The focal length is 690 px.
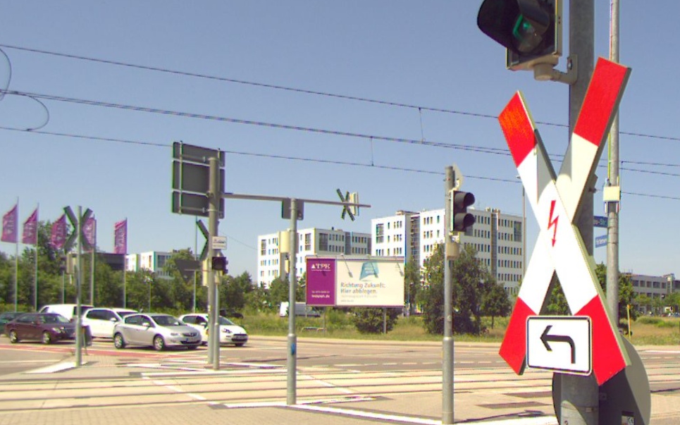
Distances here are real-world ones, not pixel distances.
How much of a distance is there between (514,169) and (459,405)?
795 centimetres

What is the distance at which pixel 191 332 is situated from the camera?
29.2 metres

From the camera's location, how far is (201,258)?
74.6ft

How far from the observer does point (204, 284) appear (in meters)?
22.2

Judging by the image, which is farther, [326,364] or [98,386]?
[326,364]

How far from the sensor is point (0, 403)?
12.5 metres

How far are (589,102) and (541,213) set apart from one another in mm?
574

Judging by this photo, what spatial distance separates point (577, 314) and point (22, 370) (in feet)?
59.6

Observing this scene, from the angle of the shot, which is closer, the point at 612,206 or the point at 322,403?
the point at 322,403

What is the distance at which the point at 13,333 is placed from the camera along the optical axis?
36.3 metres

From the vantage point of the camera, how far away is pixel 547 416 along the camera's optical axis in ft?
30.2

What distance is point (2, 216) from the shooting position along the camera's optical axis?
72.6 m

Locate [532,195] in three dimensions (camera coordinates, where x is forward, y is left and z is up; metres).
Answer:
(3.15, -0.89, 0.08)

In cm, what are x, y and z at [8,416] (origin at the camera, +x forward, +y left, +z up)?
(1061, 477, -287)

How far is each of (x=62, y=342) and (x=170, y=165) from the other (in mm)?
13536

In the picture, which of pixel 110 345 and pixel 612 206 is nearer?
pixel 612 206

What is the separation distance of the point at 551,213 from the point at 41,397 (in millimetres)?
12530

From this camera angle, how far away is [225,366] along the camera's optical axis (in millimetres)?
19190

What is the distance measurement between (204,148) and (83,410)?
13002mm

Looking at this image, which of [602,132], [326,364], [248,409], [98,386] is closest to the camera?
[602,132]

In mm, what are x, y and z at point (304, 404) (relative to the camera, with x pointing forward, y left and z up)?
(11135, 566, -2980)

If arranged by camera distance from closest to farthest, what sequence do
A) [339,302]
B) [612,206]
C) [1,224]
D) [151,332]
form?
[612,206] → [151,332] → [339,302] → [1,224]

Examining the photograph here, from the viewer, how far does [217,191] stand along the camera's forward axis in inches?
898
